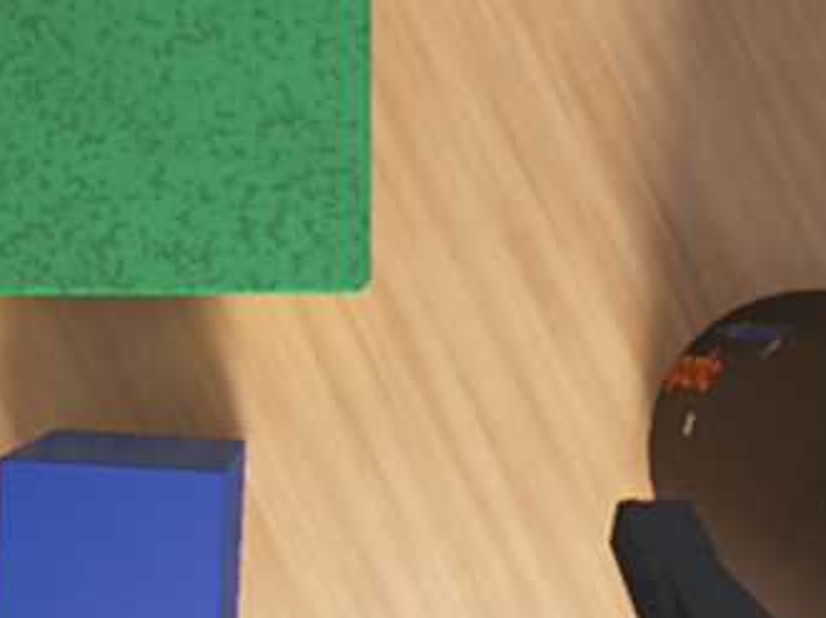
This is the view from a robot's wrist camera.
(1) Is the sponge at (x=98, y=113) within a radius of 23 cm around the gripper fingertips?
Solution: yes
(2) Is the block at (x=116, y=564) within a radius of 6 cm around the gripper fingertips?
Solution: no
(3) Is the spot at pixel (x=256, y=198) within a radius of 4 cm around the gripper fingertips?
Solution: no
